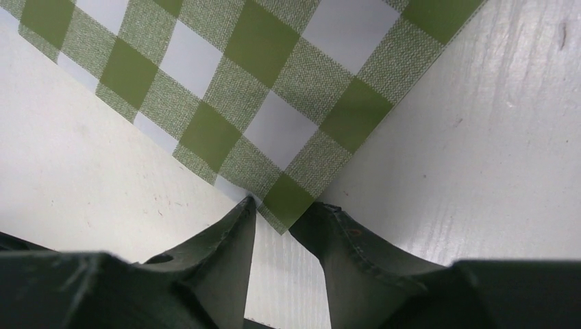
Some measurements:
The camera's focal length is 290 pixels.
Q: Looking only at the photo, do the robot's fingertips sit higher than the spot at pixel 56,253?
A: Yes.
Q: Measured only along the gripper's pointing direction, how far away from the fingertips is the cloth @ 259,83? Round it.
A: Approx. 2 centimetres.
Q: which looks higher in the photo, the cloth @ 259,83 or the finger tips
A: The cloth @ 259,83.
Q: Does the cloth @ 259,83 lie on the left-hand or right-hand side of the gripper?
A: Left.
